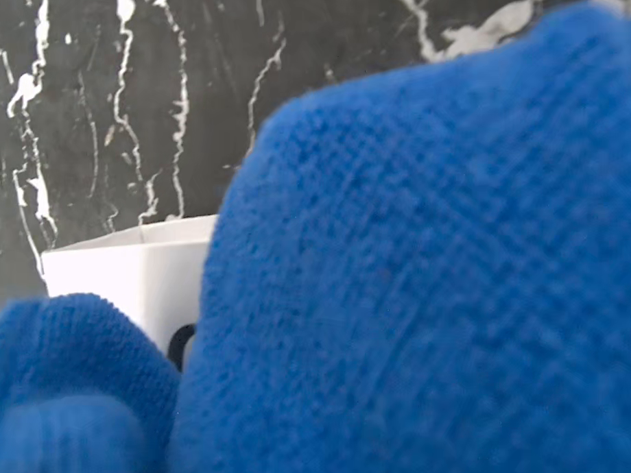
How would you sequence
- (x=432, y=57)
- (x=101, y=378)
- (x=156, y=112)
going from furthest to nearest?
1. (x=156, y=112)
2. (x=432, y=57)
3. (x=101, y=378)

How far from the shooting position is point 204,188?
140mm

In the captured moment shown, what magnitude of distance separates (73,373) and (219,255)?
0.102 feet

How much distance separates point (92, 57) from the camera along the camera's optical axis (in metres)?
0.147

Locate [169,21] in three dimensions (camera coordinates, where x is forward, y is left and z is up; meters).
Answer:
(0.132, 0.043, 0.059)

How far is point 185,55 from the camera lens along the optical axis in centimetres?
13.2

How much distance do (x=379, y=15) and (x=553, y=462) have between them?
3.55 inches

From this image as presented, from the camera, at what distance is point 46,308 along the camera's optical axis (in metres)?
0.080

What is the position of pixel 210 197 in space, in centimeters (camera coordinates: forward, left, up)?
(14.0, 3.2, 1.1)

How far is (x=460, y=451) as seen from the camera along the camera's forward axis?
6.5 centimetres

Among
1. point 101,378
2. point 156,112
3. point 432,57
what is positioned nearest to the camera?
point 101,378

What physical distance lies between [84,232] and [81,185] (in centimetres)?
1.6

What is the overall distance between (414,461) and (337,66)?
84 mm

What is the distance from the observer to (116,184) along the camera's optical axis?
15.6cm

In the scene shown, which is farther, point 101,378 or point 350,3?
point 350,3

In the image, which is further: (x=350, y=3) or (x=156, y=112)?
(x=156, y=112)

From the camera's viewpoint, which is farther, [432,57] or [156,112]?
[156,112]

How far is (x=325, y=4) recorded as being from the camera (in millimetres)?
112

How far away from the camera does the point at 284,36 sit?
0.118 metres

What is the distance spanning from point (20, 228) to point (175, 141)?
88mm

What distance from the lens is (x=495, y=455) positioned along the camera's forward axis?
6.4cm

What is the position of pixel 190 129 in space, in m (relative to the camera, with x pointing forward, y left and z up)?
(0.138, 0.038, 0.030)

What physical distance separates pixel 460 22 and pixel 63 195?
0.144 metres
